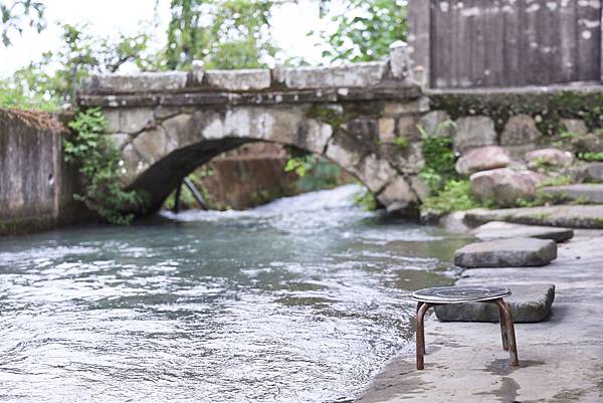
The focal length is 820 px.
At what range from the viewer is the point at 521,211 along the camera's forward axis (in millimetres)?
7191

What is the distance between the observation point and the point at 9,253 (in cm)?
657

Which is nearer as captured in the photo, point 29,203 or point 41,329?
point 41,329

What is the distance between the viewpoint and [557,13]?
9.45 meters

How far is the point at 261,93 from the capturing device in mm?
9414

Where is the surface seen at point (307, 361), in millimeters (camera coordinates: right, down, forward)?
(19, 557, 2873)

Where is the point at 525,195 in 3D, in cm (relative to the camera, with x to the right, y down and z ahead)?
(211, -6, 777)

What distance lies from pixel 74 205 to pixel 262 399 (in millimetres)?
7886

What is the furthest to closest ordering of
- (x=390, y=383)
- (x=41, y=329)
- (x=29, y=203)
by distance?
(x=29, y=203)
(x=41, y=329)
(x=390, y=383)

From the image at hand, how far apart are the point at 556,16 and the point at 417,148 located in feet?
7.34

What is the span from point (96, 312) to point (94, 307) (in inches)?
5.9

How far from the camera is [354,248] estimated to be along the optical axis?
6.79 metres

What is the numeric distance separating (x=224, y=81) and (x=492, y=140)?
10.3 ft

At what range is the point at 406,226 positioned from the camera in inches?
343

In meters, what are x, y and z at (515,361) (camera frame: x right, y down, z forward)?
(0.66, 0.49, 2.54)

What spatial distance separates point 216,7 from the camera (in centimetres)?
1552

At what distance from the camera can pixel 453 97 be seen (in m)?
9.15

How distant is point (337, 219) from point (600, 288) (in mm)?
6877

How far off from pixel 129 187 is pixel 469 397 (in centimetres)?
825

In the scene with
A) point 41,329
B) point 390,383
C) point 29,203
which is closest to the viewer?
point 390,383

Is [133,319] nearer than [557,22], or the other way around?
[133,319]

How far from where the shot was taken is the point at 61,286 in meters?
4.79

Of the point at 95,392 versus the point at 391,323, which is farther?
the point at 391,323
